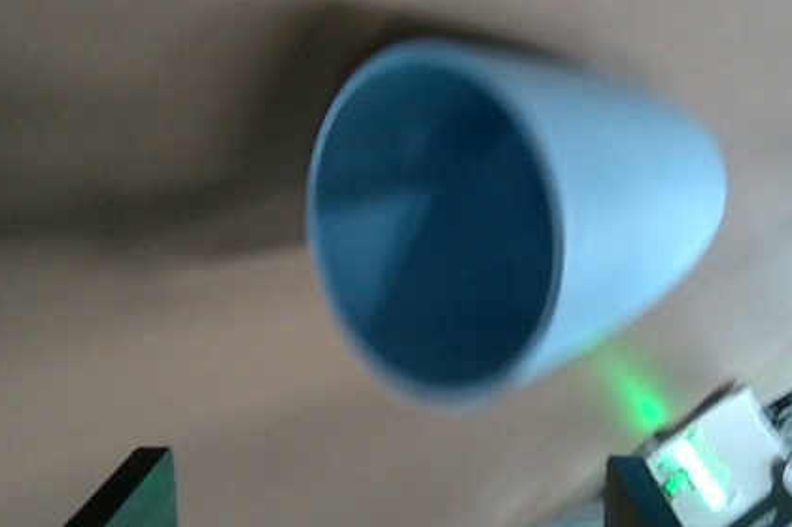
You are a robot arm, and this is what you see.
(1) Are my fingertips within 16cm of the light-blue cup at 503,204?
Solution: yes
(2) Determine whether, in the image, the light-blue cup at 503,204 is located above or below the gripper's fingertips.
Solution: above
